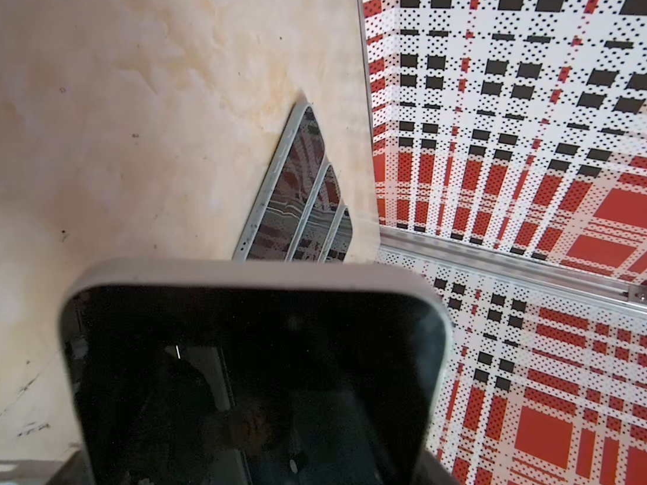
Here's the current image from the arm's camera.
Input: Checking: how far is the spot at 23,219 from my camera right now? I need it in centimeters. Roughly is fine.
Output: About 13 centimetres.
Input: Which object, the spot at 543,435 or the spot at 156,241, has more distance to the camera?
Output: The spot at 543,435.
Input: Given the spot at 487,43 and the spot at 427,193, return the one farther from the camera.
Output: The spot at 427,193.
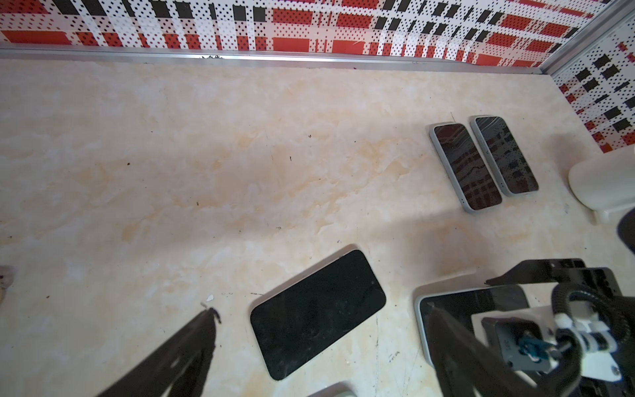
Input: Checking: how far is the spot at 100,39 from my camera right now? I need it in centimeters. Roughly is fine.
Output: About 34 centimetres.
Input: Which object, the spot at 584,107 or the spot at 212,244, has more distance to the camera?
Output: The spot at 584,107.
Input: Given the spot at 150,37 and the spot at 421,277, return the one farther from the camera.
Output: The spot at 150,37.
